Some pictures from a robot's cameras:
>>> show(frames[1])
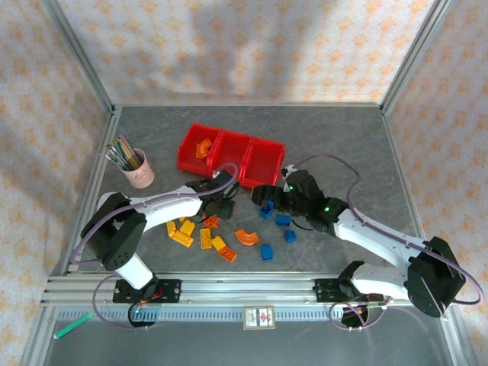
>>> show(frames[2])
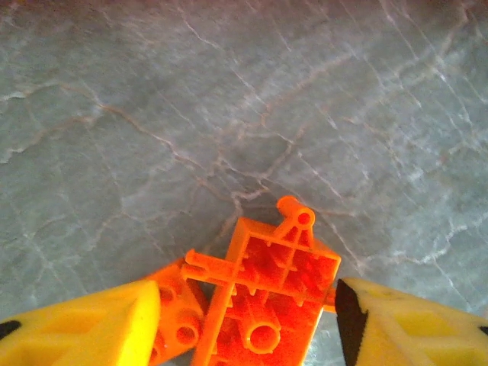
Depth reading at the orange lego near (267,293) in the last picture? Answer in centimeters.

Looking through the camera, the orange lego near (267,293) in the last picture is about 9.8 centimetres away.

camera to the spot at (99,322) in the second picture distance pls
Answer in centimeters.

Along the camera's viewing axis, the spot at (99,322) in the second picture is 6.8 centimetres out.

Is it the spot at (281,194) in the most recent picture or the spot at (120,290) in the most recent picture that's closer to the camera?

Measured from the camera, the closer of the spot at (281,194) in the most recent picture and the spot at (120,290) in the most recent picture is the spot at (120,290) in the most recent picture.

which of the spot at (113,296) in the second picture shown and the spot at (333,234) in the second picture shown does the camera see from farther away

Of the spot at (113,296) in the second picture shown and the spot at (333,234) in the second picture shown, the one sitting further away is the spot at (333,234) in the second picture shown.

